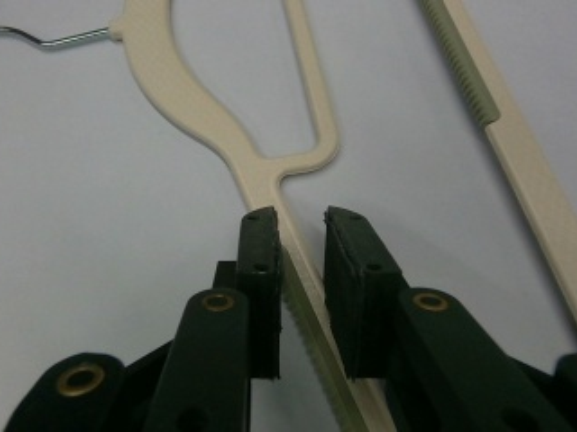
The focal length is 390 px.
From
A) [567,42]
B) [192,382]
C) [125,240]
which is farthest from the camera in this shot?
[567,42]

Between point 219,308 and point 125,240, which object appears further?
point 125,240

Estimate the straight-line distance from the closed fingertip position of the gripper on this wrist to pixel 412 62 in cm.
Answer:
6.6

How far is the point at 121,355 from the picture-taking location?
89mm

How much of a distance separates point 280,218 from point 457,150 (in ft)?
0.163

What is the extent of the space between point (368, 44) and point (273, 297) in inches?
3.81

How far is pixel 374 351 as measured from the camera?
0.074m

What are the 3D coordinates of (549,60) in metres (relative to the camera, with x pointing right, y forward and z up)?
(0.076, 0.118, 0.046)

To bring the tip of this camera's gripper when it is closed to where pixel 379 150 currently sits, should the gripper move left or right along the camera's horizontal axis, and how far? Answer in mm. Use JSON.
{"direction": "right", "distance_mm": 21}

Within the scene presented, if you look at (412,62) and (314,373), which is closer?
(314,373)

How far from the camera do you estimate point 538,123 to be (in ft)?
0.350

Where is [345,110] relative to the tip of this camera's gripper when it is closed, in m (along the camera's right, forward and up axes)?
(0.014, 0.003, 0.037)

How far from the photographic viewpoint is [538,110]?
109 millimetres

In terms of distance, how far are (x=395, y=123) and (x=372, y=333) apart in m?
0.063

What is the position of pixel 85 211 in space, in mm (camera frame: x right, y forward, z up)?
(-56, 106, 1)

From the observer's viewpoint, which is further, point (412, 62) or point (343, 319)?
point (412, 62)

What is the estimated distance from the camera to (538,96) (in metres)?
0.112

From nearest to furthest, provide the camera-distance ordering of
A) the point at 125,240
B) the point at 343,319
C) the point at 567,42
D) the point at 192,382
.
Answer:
the point at 192,382
the point at 343,319
the point at 125,240
the point at 567,42

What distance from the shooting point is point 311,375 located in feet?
0.281

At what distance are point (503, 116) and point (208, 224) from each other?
0.084 metres

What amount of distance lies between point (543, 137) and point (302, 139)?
0.206 feet

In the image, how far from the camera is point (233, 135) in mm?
113

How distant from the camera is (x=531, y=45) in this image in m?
0.122

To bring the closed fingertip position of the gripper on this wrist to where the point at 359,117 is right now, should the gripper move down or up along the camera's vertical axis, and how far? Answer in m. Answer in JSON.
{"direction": "up", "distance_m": 0.035}

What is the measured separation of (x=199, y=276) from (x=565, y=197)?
91 mm

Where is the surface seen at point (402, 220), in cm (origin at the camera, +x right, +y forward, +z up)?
(2.8, 9.8, -0.1)

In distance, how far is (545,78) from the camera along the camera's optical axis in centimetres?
11.5
